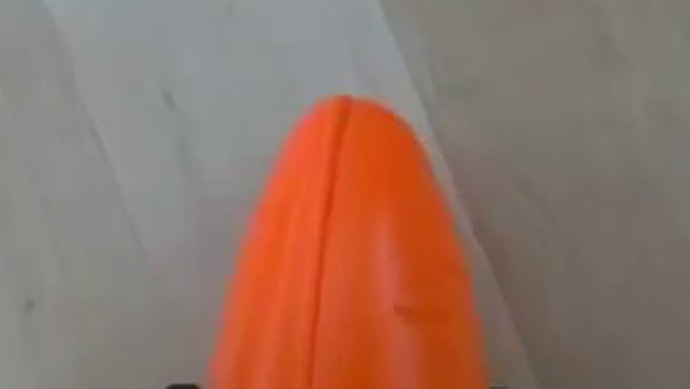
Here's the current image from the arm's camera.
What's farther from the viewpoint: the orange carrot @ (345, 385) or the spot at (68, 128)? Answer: the spot at (68, 128)
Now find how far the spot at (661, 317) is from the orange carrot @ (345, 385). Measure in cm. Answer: 5.1 cm
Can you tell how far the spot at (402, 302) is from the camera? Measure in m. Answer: 0.092 m
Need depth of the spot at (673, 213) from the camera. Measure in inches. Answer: 4.6 in
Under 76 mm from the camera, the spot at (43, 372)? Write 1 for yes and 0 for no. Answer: 0
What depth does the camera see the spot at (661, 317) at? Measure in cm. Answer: 11.5 cm
